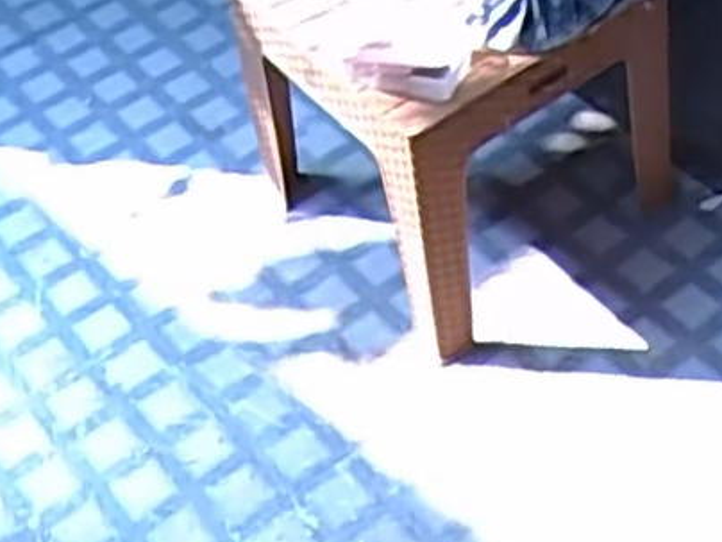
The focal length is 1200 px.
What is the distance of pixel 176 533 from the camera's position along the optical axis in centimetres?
164.1

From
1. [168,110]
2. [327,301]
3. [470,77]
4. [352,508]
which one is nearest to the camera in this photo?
[470,77]

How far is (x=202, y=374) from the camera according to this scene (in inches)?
71.09

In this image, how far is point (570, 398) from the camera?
5.595 feet

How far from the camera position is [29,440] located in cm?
174.6

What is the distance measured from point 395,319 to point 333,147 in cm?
36.1

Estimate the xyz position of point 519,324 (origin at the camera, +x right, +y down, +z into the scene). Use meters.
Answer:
(0.246, 0.083, 1.841)

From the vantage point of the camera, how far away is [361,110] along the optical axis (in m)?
1.514

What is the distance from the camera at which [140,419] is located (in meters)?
1.746

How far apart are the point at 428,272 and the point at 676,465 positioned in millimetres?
436

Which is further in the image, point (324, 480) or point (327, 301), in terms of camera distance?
point (327, 301)

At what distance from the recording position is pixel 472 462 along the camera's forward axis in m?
1.674

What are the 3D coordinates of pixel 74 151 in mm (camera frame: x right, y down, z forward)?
(-485, -204, 2105)

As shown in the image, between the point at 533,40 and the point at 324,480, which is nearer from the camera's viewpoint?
the point at 533,40

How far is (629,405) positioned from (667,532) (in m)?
0.197

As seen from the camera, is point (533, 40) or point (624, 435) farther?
point (624, 435)

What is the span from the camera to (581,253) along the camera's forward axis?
1.891m

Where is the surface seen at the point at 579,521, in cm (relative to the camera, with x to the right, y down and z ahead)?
(29.5, 33.7, 159.3)

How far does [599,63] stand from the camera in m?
1.604

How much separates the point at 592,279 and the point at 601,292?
0.128 feet

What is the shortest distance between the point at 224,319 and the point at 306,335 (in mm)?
127

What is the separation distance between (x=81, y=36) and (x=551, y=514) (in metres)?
1.228

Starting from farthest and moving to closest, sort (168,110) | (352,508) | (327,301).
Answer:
(168,110) > (327,301) > (352,508)
